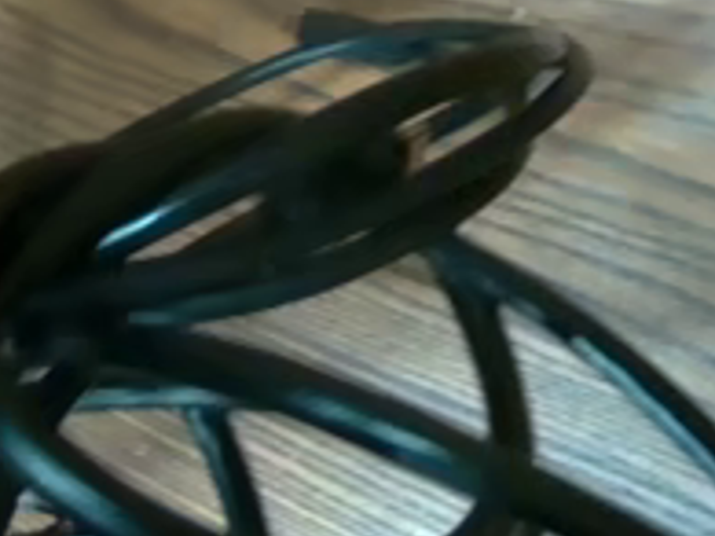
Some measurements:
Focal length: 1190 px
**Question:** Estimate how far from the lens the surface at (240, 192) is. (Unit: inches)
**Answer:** 5 in

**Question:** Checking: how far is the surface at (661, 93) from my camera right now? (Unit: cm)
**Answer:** 24 cm

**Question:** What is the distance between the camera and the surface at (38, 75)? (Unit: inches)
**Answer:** 12 in

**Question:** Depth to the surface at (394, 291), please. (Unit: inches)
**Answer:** 11 in

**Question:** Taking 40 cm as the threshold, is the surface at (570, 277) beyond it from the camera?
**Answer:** no

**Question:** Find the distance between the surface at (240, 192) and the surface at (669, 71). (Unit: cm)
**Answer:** 14 cm

